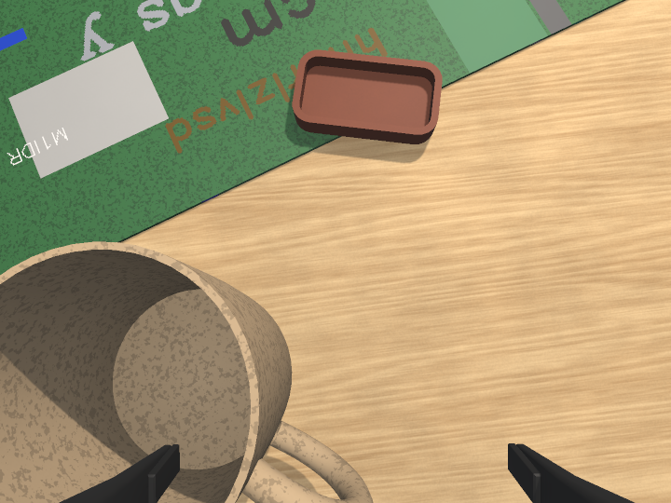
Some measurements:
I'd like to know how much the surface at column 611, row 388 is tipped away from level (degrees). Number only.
0
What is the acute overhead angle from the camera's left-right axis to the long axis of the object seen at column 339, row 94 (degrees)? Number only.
8
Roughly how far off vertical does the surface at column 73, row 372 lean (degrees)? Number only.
2
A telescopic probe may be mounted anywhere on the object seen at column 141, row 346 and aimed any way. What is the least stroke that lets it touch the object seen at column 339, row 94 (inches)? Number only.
3.2
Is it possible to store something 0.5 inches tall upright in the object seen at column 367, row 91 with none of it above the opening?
Nope.
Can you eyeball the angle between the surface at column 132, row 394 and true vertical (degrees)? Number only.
90
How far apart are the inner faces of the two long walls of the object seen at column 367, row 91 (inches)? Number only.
1.2
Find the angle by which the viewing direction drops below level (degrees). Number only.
80
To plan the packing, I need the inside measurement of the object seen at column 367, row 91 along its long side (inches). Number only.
2.4
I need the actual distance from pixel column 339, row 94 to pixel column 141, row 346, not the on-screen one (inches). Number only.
5.8
